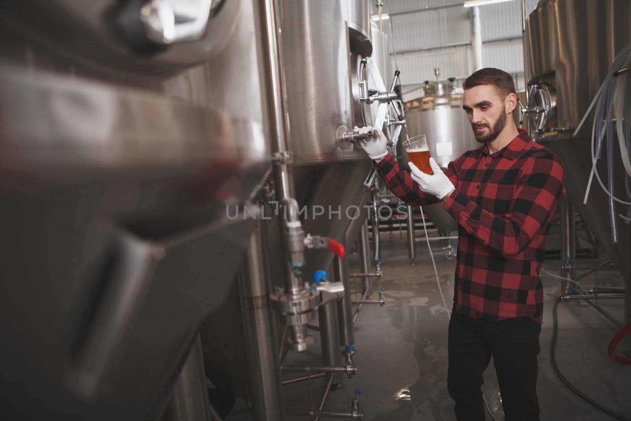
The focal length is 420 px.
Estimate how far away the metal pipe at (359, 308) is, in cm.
303.9
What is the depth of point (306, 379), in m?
1.88
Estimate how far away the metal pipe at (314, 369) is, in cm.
173.9
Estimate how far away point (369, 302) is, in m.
2.96
